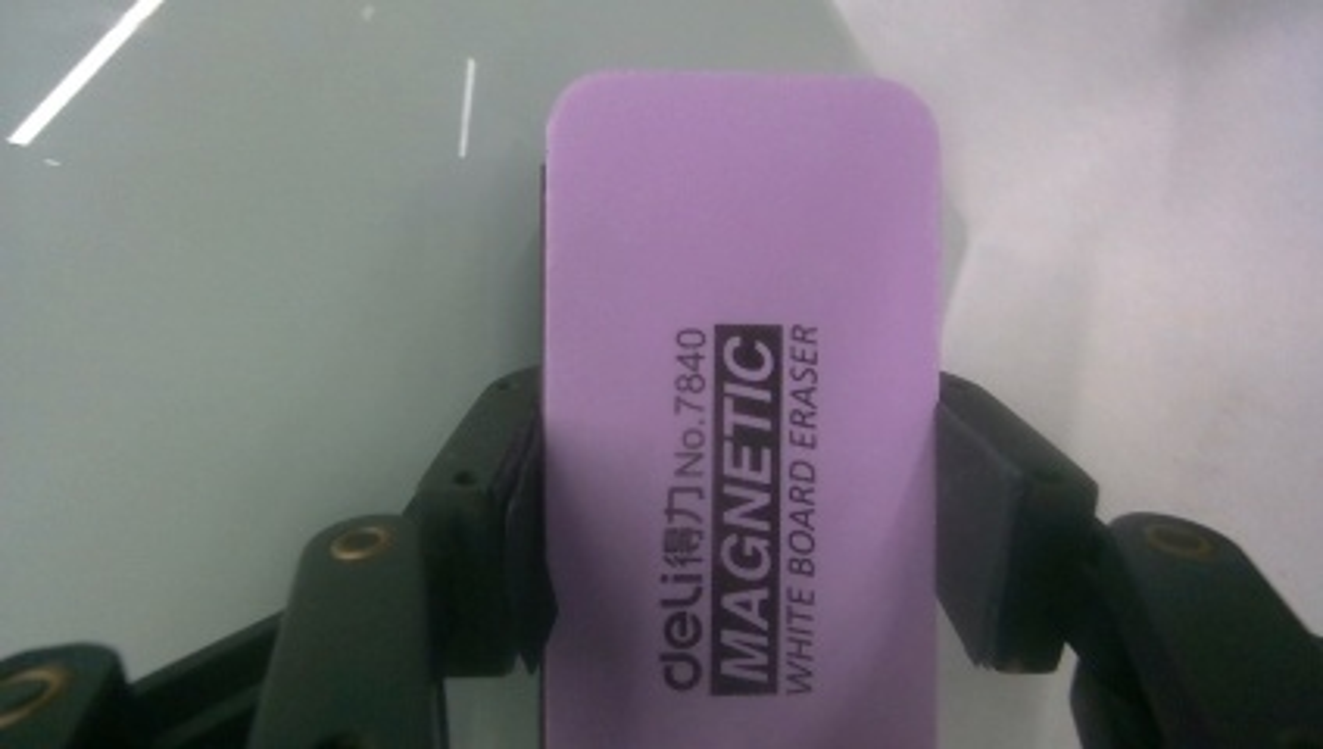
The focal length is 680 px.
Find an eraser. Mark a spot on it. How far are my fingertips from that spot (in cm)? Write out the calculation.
Where the fingertips would meet: at (719, 419), depth ≈ 11.4 cm
Eraser: at (741, 363), depth ≈ 7.8 cm
Ahead = object depth − fingertip depth = 7.8 − 11.4 = -3.6 cm
Right of the fingertips ≈ -0.1 cm
Down from the fingertips ≈ -0.9 cm
Straight-line distance = √(ahead² + right² + down²) = √((-3.6)² + (-0.1)² + (-0.9)²) = 3.7 cm
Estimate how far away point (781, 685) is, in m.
0.08
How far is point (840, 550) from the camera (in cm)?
7.8
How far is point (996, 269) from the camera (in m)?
0.19
